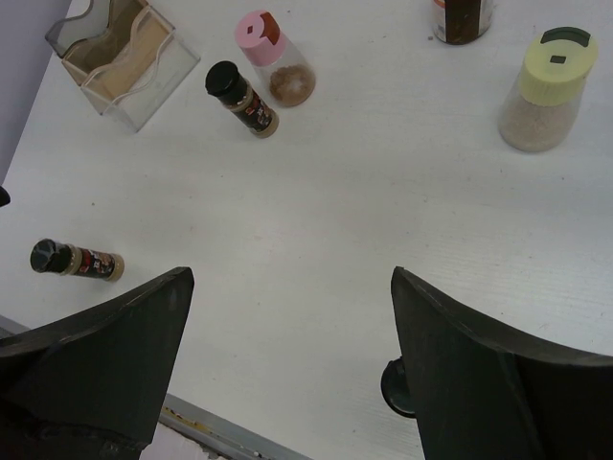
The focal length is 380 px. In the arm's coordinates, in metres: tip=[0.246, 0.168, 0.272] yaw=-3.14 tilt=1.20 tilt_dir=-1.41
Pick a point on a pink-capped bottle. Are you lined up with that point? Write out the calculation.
Pink-capped bottle: pixel (278, 61)
Going straight down, the gripper lands at: (396, 319)
Error right in the image: about -0.101 m
Error up in the image: about 0.276 m
Image right, in the arm's axes = (cos(yaw), sin(yaw)) = (cos(-3.14), sin(-3.14)) = (-1.000, -0.002)
Image up, in the arm's axes = (-sin(yaw), cos(yaw)) = (0.002, -1.000)
Move = error right * image right + error up * image up = -0.101 * (-1.000, -0.002) + 0.276 * (0.002, -1.000) = (0.102, -0.276) m
Target = tip + move = (0.246, 0.168) + (0.102, -0.276) = (0.348, -0.108) m
Distance to move = sqrt(0.102^2 + (-0.276)^2) = 0.294 m
Lined up (within 0.02 m)? 0.294 >= 0.02, so no
